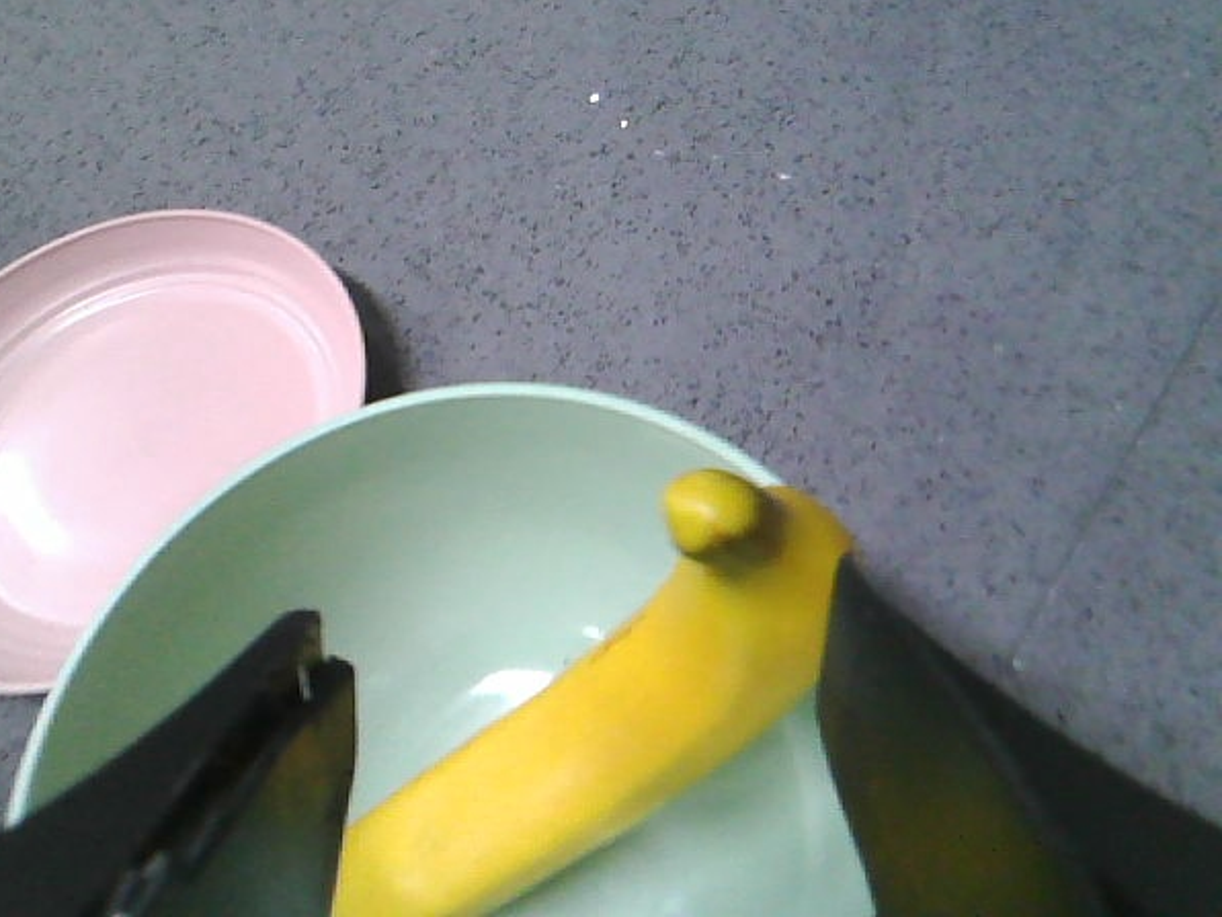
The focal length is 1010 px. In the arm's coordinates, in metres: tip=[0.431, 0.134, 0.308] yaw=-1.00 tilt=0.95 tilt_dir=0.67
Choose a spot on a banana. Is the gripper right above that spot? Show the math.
Banana: at (628, 723)
Where the gripper would land: (684, 900)
Error right in the picture ≈ -0.006 m
Error up in the picture ≈ 0.026 m
Picture right, in the arm's axes = (cos(yaw), sin(yaw)) = (cos(-1.00), sin(-1.00)) = (0.540, -0.841)
Picture up, in the arm's axes = (-sin(yaw), cos(yaw)) = (0.841, 0.540)
Move = error right · picture right + error up · picture up = -0.006 · (0.540, -0.841) + 0.026 · (0.841, 0.540) = (0.019, 0.019) m
Target = tip + move = (0.431, 0.134) + (0.019, 0.019) = (0.450, 0.153) m
Distance to move = √(0.019² + 0.019²) = 0.027 m
Lined up (within 0.02 m)? 0.027 ≥ 0.02, so no
